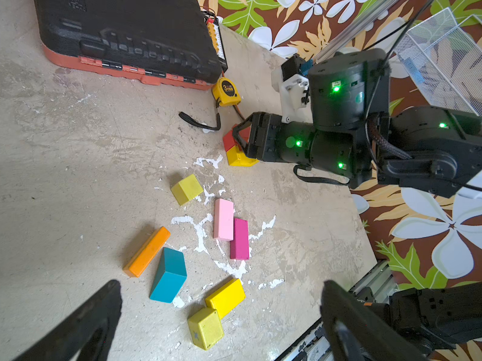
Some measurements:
- With y measured upward from the image's bottom edge, which of the pink bar at <223, 206> or the yellow cube at <205, 326> comes first when sorting by y descending?
A. the yellow cube B. the pink bar
- B.
- Assuming they are the same real size, which would fill more of this camera's frame, the pink bar at <223, 206> or the orange bar at <139, 262>?
A. the pink bar B. the orange bar
- B.
- Splitting the image down the middle and listing items per half, on which half's list, left or right, does the orange bar at <139, 262> appear?
A. right B. left
- B.
- To touch the pink bar at <223, 206>, would the camera have to travel farther than the orange bar at <139, 262> is from it?
A. yes B. no
- A.
- After mirroring the image left-to-right, which would appear higher, the pink bar at <223, 206> or the orange bar at <139, 262>?
A. the pink bar B. the orange bar
- A.
